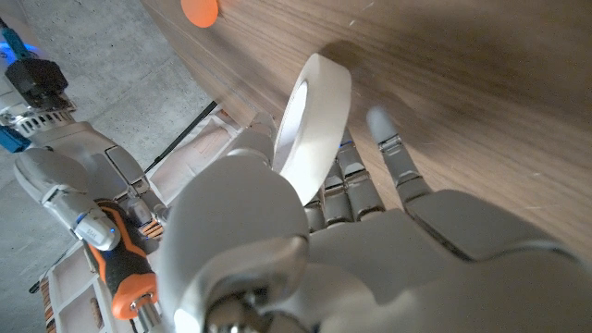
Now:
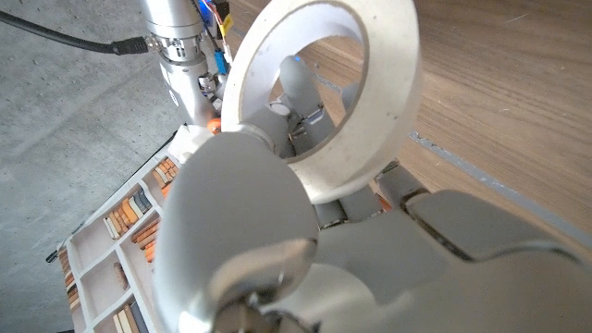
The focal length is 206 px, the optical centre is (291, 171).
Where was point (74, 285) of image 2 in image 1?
[53, 320]
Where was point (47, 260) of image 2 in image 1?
[31, 290]
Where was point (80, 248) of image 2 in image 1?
[61, 280]
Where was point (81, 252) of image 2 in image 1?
[62, 285]
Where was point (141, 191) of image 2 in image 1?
hidden
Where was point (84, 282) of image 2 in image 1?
[62, 317]
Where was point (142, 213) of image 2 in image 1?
hidden
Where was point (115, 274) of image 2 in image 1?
[91, 310]
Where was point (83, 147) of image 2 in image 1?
hidden
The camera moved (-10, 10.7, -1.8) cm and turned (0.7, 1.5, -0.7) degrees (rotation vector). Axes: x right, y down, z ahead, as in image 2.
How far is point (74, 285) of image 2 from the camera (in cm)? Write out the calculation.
Same point in image 1: (53, 320)
Lens distortion: small, but non-square pixels can throw off triangulation
Depth by eye ≈ 67.4 cm
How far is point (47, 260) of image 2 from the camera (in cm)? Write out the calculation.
Same point in image 1: (31, 290)
Lens distortion: small, but non-square pixels can throw off triangulation
Depth by eye ≈ 75.0 cm
